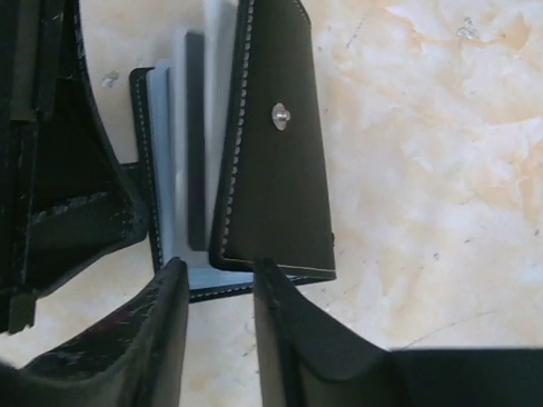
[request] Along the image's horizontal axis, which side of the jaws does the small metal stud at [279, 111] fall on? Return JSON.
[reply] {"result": "right"}
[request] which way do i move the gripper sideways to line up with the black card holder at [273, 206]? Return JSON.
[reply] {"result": "right"}
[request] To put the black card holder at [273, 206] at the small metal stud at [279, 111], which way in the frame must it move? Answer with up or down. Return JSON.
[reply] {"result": "up"}
